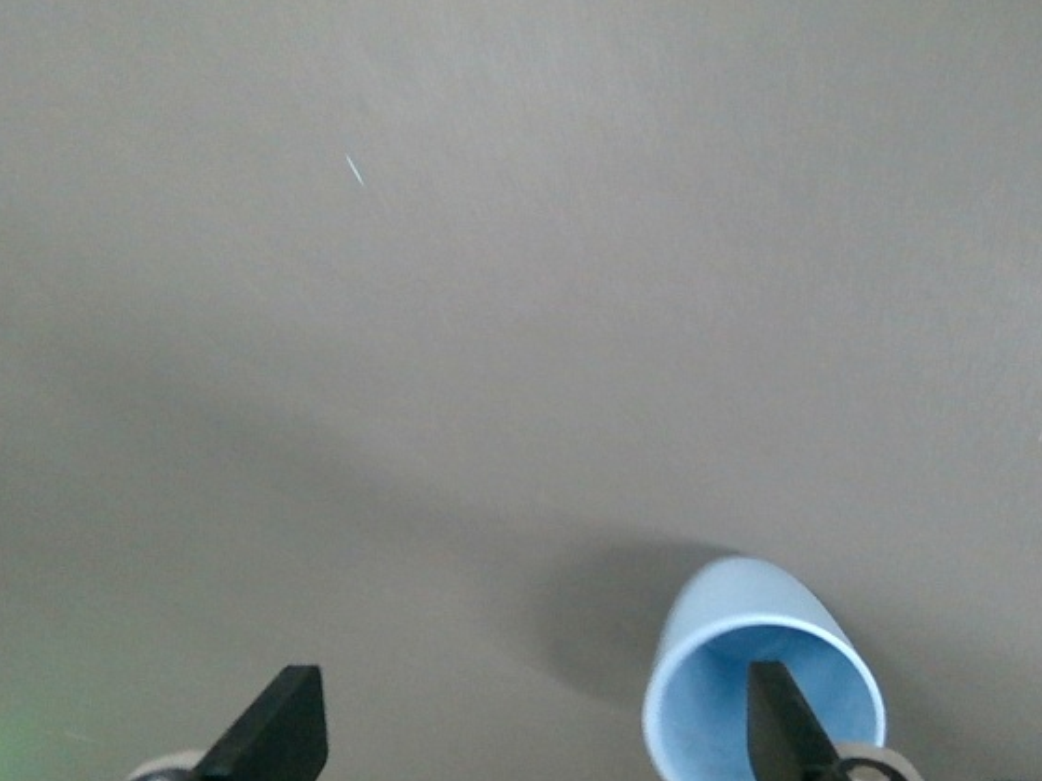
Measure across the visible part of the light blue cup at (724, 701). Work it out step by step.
Physical size ≈ 8.0 cm
Opposite edges: (649, 751), (837, 627)
Size in the image = √((837 − 649)² + (751 − 627)²) = 225 px
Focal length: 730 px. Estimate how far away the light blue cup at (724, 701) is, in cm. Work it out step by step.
Distance from the camera = focal length × physical size ÷ size in the image = 730 × 8.0 ÷ 225 = 26.0 cm
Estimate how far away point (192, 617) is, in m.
0.378
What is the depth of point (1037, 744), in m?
0.327
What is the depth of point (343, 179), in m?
0.335
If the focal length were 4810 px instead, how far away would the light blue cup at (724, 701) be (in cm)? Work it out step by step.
Distance from the camera = focal length × physical size ÷ size in the image = 4810 × 8.0 ÷ 225 = 171.0 cm
